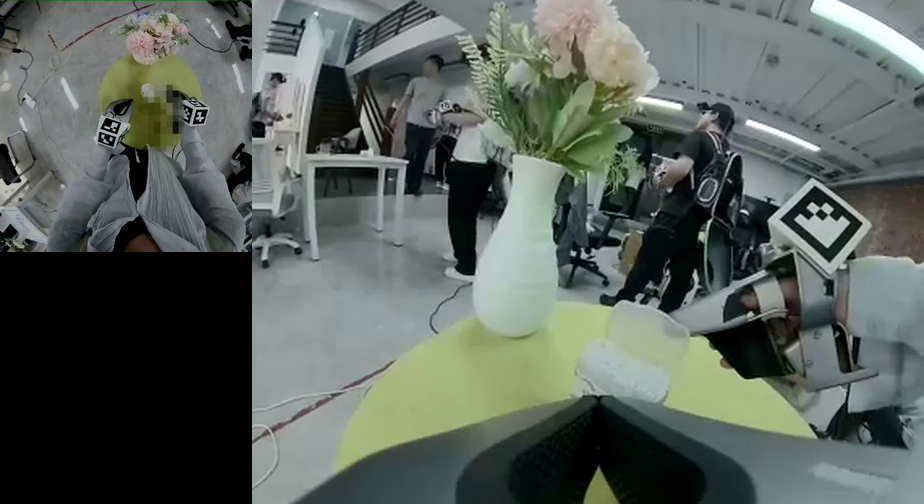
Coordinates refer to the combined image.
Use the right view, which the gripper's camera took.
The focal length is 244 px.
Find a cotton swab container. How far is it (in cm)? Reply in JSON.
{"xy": [620, 371], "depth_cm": 16.5}
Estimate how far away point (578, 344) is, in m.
0.31
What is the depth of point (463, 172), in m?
1.39
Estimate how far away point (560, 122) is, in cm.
18.9
